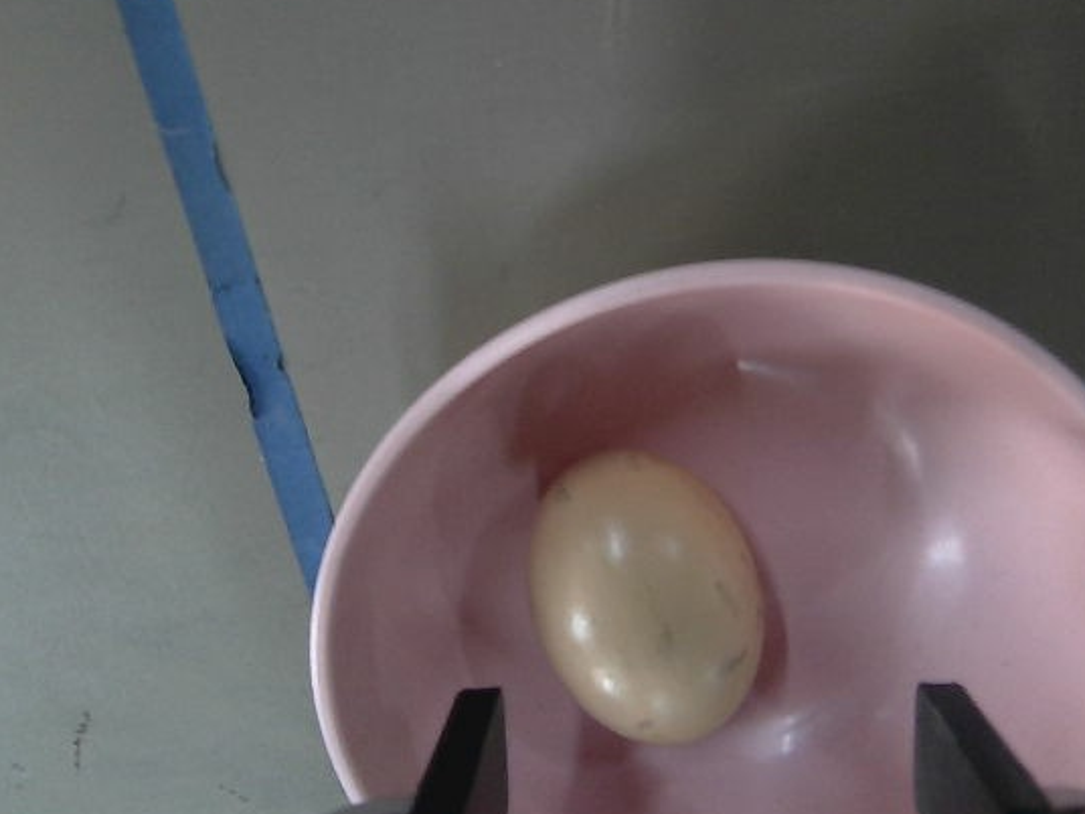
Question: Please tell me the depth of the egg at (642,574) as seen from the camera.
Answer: 16.4 centimeters

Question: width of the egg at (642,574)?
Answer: 4.2 centimeters

